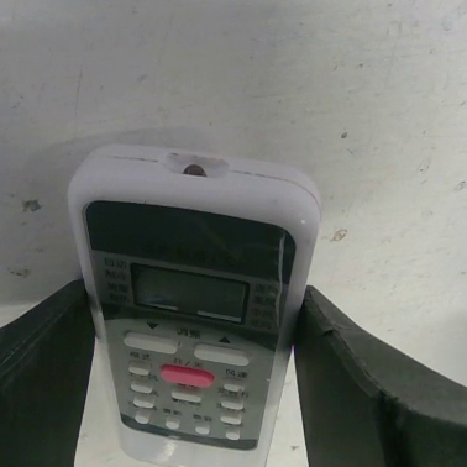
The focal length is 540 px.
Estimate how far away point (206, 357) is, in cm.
14.1
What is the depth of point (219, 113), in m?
0.125
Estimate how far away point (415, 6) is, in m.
0.122
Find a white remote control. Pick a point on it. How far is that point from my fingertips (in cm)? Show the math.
Where the fingertips would meet: at (194, 292), depth ≈ 14.9 cm
White remote control: at (195, 221), depth ≈ 11.2 cm
Ahead = object depth - fingertip depth = 11.2 - 14.9 = -3.7 cm
Right of the fingertips ≈ 0.1 cm
Down from the fingertips ≈ -1.9 cm
Straight-line distance = √(ahead² + right² + down²) = √((-3.7)² + 0.1² + (-1.9)²) = 4.2 cm
